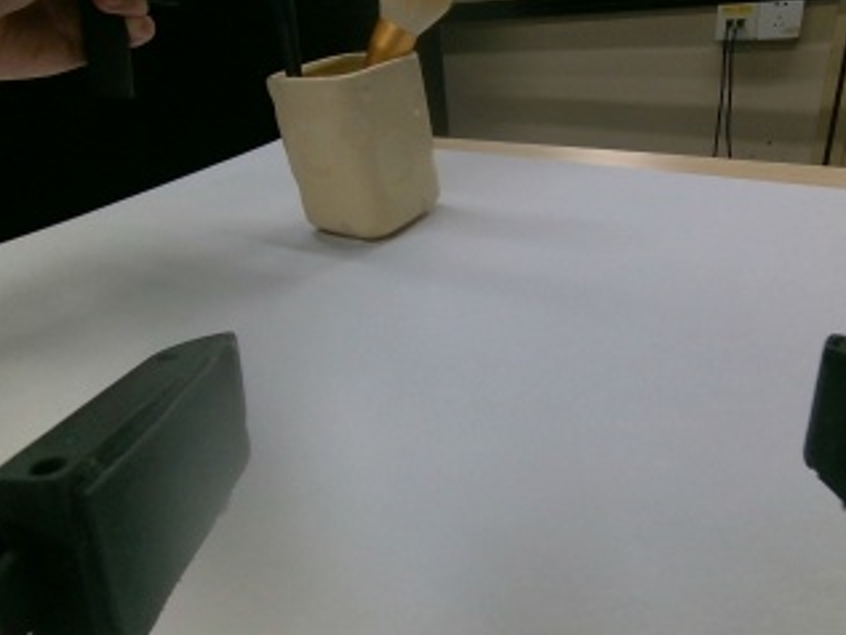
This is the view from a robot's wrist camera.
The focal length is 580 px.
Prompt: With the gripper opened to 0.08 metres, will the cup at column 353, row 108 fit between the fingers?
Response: no

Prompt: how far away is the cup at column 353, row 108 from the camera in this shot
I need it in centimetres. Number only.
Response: 34.5

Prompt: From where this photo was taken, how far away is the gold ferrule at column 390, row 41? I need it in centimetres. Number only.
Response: 36.8

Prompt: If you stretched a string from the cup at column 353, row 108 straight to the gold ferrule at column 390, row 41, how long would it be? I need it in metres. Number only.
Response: 0.058

